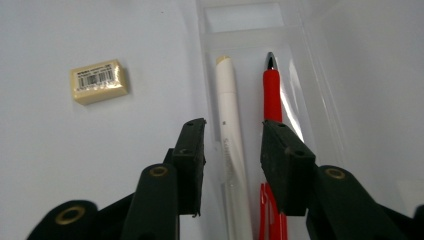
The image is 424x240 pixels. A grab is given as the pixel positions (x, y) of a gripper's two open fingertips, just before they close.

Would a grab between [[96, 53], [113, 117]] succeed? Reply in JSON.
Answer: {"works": true}

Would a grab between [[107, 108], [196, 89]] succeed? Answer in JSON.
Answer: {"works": false, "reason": "slips"}

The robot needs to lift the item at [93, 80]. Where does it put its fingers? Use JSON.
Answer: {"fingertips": [[98, 57], [106, 114]]}

